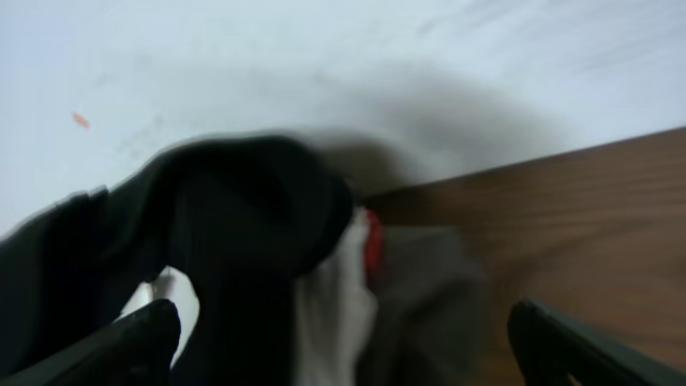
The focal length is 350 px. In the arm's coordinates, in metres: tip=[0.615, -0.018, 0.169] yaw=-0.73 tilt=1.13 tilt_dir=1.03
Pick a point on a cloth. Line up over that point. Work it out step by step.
Cloth: at (334, 298)
Where the gripper would land: (412, 372)
Error right in the picture ~ -0.025 m
Error up in the picture ~ 0.027 m
Picture right, in the arm's axes = (cos(yaw), sin(yaw)) = (cos(-0.73), sin(-0.73)) = (0.745, -0.667)
Picture up, in the arm's axes = (-sin(yaw), cos(yaw)) = (0.667, 0.745)
Move = error right * picture right + error up * picture up = -0.025 * (0.745, -0.667) + 0.027 * (0.667, 0.745) = (-0.001, 0.037) m
Target = tip + move = (0.615, -0.018) + (-0.001, 0.037) = (0.614, 0.019) m
Length of the move = sqrt((-0.001)**2 + 0.037**2) = 0.037 m
Lined up before moving (within 0.02 m)? 0.037 >= 0.02, so no
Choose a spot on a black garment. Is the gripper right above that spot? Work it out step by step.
Black garment: at (234, 234)
Where the gripper would land: (412, 372)
Error right in the picture ~ -0.062 m
Error up in the picture ~ 0.050 m
Picture right, in the arm's axes = (cos(yaw), sin(yaw)) = (cos(-0.73), sin(-0.73)) = (0.745, -0.667)
Picture up, in the arm's axes = (-sin(yaw), cos(yaw)) = (0.667, 0.745)
Move = error right * picture right + error up * picture up = -0.062 * (0.745, -0.667) + 0.050 * (0.667, 0.745) = (-0.013, 0.079) m
Target = tip + move = (0.615, -0.018) + (-0.013, 0.079) = (0.602, 0.061) m
Length of the move = sqrt((-0.013)**2 + 0.079**2) = 0.080 m
Lined up (within 0.02 m)? 0.080 >= 0.02, so no
